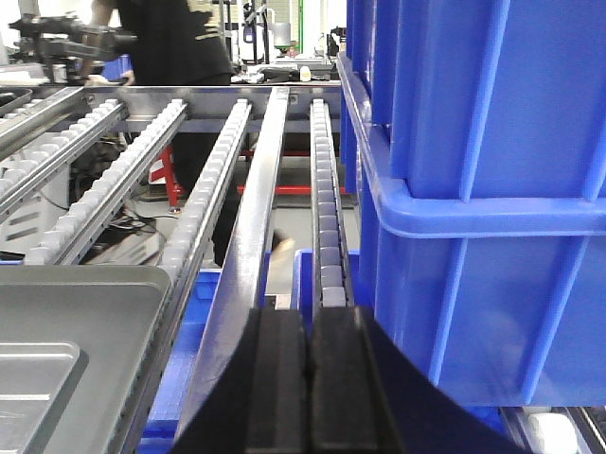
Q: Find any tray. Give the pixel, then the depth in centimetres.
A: (76, 312), 41.5 cm
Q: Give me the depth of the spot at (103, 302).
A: 42.6 cm
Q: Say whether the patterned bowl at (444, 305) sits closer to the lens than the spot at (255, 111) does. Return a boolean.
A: I can't find the patterned bowl in this picture.
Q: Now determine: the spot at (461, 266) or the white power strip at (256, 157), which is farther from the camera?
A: I'd need a view that shows the white power strip, and this one doesn't.
